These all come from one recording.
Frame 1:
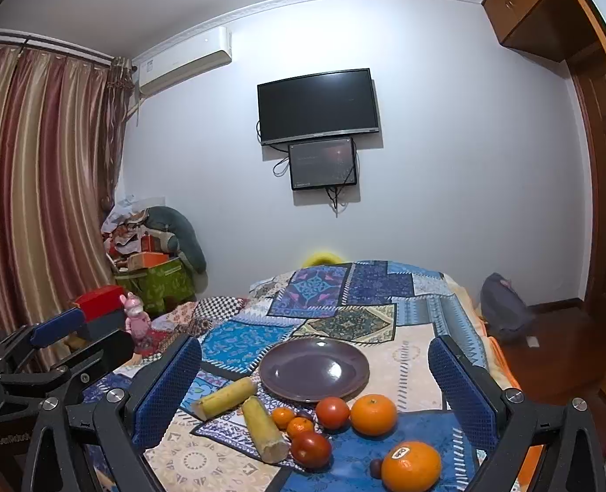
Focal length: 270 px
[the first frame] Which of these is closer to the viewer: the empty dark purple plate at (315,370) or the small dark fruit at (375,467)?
the small dark fruit
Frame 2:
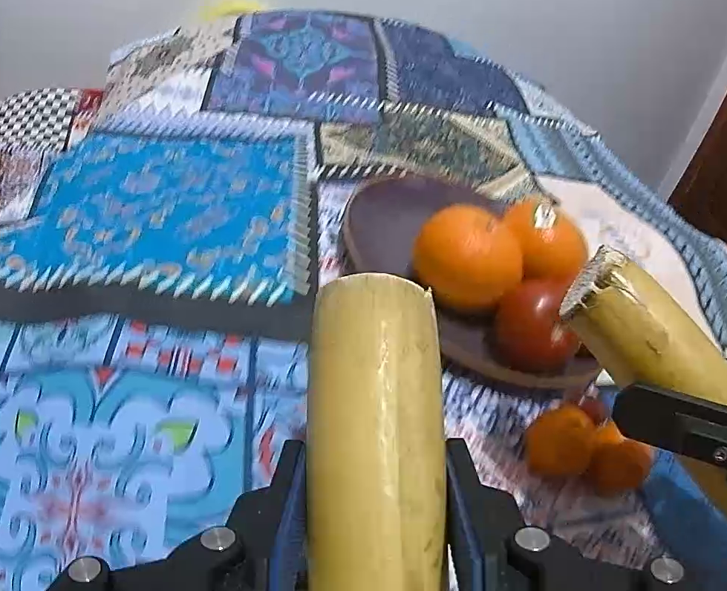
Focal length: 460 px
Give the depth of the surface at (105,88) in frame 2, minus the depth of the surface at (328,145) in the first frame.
-95.2 cm
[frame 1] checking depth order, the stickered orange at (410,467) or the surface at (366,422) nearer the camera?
the stickered orange at (410,467)
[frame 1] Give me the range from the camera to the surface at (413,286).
roughly 76.5 cm
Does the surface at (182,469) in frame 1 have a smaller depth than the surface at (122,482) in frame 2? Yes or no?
no
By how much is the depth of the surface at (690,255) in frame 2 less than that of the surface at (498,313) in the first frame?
94.1 cm
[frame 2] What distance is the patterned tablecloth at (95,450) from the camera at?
roughly 14.9 cm
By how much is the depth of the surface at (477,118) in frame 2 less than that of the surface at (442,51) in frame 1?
76.8 cm
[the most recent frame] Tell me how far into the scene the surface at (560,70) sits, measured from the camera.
roughly 150.2 cm
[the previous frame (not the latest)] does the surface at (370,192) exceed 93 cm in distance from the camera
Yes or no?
yes
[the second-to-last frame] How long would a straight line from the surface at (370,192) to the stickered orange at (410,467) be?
roughly 154.6 cm
